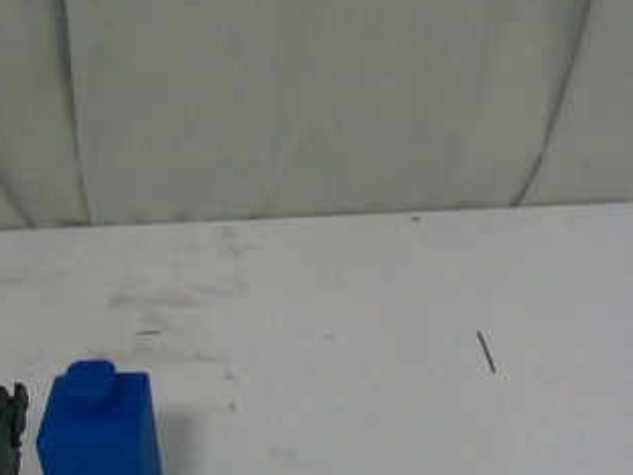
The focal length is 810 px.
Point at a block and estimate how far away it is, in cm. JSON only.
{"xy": [98, 445], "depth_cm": 34.5}
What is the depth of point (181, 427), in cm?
44.7
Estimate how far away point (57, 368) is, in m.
0.492
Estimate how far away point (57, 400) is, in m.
0.359
